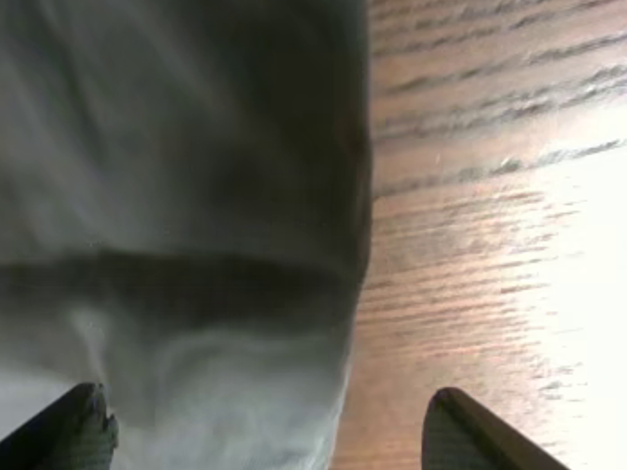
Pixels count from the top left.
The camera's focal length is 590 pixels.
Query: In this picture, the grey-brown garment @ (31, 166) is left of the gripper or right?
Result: Left
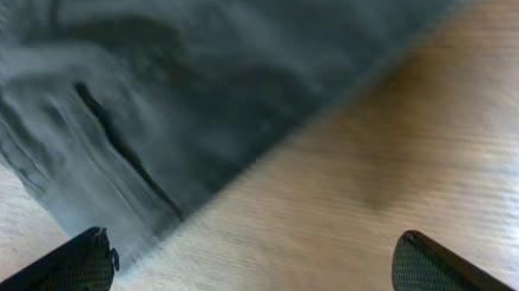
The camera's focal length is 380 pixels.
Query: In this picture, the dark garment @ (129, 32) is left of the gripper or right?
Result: Left
